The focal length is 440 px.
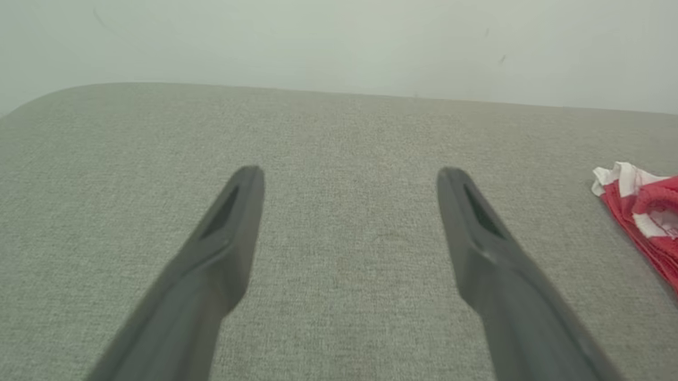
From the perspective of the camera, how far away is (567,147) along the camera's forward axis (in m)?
0.39

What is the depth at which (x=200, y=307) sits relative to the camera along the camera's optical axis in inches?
3.00

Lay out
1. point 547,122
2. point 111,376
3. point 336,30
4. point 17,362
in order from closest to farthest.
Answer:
point 111,376 → point 17,362 → point 547,122 → point 336,30

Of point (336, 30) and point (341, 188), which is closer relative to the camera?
point (341, 188)

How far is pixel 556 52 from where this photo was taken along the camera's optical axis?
2.087 feet

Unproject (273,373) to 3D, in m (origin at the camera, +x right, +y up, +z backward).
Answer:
(-0.031, -0.085, -0.206)

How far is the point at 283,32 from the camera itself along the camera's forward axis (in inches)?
24.13

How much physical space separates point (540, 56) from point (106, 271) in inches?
25.05

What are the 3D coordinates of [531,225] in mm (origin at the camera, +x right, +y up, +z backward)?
(126, -23, -289)

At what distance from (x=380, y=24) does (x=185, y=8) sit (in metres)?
0.28

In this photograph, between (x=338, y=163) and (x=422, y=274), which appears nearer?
(x=422, y=274)

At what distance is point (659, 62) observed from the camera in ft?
2.12

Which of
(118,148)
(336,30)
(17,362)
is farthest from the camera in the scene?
(336,30)

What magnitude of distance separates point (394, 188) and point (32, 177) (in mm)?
270

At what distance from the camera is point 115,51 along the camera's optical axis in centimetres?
62.0

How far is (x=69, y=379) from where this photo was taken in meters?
0.20

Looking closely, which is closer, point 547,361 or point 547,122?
point 547,361

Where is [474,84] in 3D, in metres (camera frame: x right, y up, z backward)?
(0.208, 0.165, -0.662)

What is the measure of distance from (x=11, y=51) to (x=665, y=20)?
97.1cm

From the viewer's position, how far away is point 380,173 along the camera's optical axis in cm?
32.9

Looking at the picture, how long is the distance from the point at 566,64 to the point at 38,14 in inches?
30.69

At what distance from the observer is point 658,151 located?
0.40 m

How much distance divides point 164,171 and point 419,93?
451 mm
